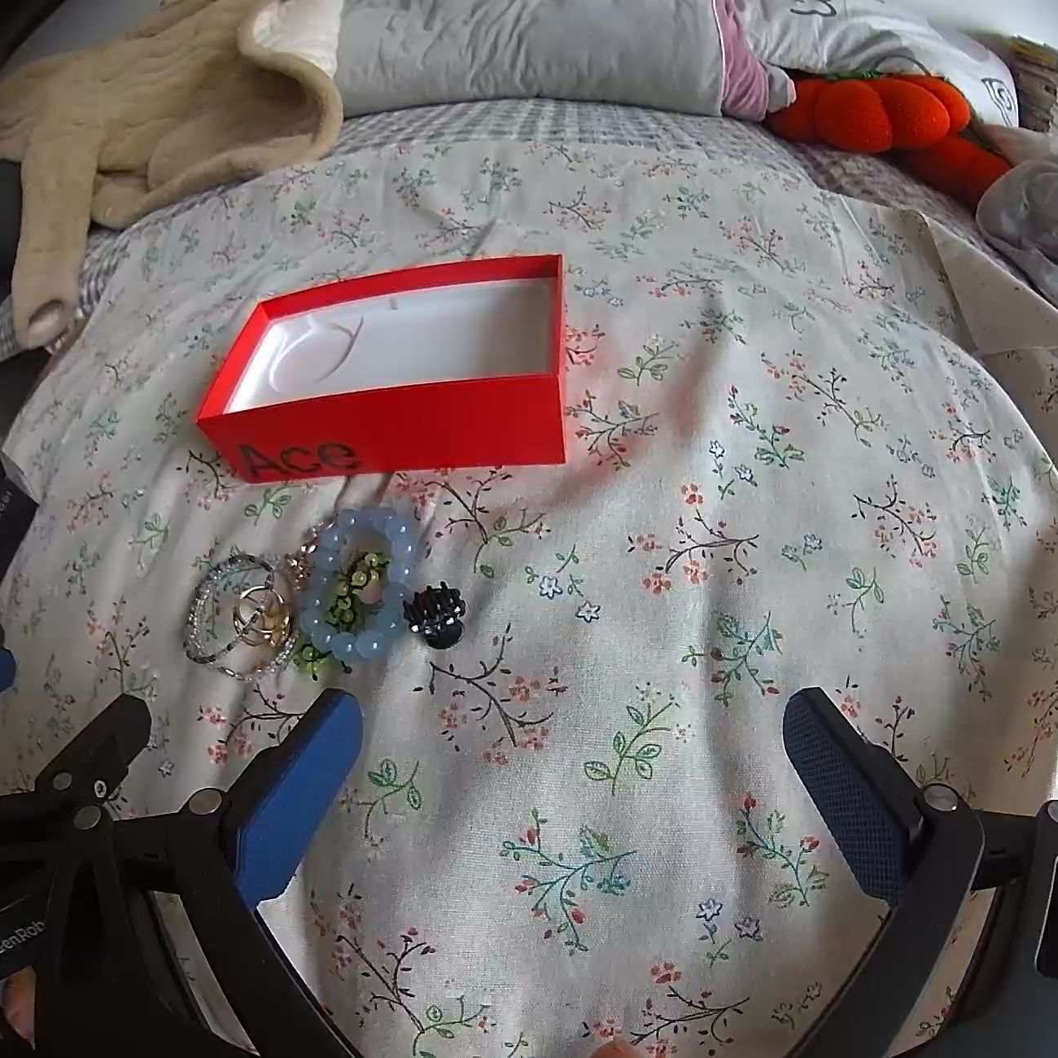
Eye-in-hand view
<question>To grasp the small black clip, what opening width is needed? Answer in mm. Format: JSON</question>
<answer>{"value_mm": 23}</answer>
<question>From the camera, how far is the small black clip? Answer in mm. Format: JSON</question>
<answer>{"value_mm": 183}</answer>
